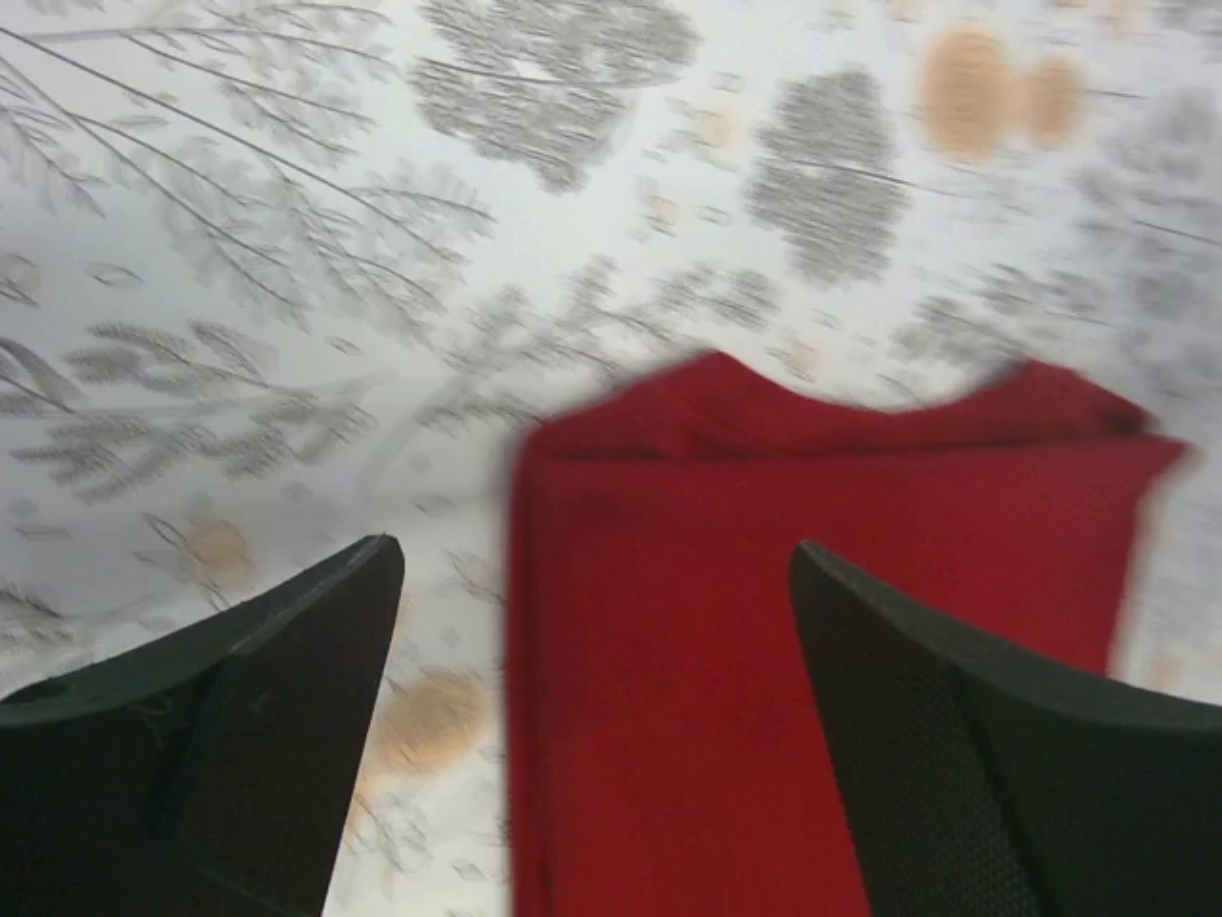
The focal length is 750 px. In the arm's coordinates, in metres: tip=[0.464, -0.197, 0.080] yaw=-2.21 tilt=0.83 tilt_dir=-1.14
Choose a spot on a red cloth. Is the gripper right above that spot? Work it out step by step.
Red cloth: pixel (673, 784)
Going straight down, the gripper lands at: (487, 496)
Gap right in the image ≈ 0.058 m
Gap up in the image ≈ -0.099 m
Image right, in the arm's axes = (cos(yaw), sin(yaw)) = (cos(-2.21), sin(-2.21)) = (-0.597, -0.803)
Image up, in the arm's axes = (-sin(yaw), cos(yaw)) = (0.803, -0.597)
Move = gap right × image right + gap up × image up = 0.058 × (-0.597, -0.803) + (-0.099) × (0.803, -0.597) = (-0.114, 0.013) m
Target = tip + move = (0.464, -0.197) + (-0.114, 0.013) = (0.350, -0.184) m
Distance to move = √((-0.114)² + 0.013²) = 0.115 m
Lined up (within 0.02 m)? 0.115 ≥ 0.02, so no
